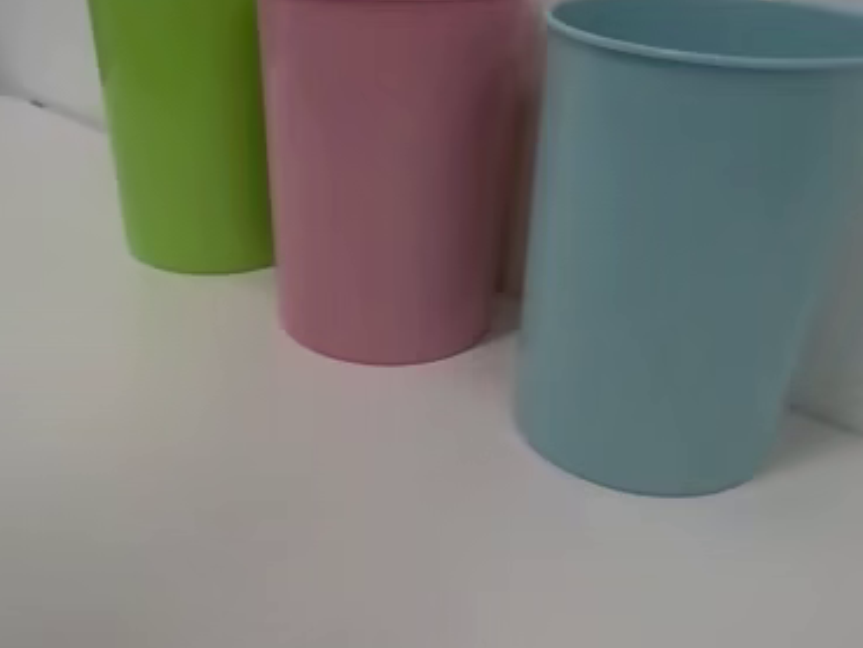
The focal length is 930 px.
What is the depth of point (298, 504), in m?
0.48
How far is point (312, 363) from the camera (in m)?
0.59
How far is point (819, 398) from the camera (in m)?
0.55
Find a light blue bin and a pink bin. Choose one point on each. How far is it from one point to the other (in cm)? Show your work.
Light blue bin: at (709, 244), depth: about 40.4 cm
Pink bin: at (389, 150), depth: about 51.1 cm
Difference in the image plane: about 15.8 cm
Depth difference = 51.1 - 40.4 = 10.7 cm
Distance = sqrt(difference in the image plane^2 + depth difference^2) = sqrt(15.8^2 + 10.7^2) = 19.1 cm
